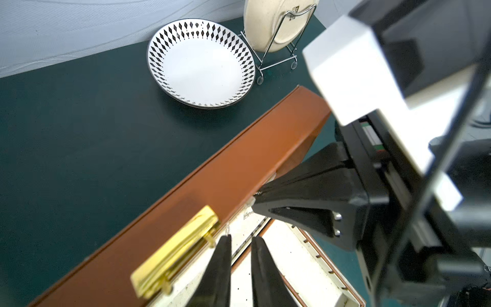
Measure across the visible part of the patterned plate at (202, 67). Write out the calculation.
Real span ≈ 17.9 cm
Edge pixels: (148, 45), (253, 81)
Span in pixels = √((253 - 148)² + (81 - 45)²) = 111 px
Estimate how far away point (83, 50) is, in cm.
26.9
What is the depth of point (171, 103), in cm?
27.8
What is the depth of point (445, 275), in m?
0.063
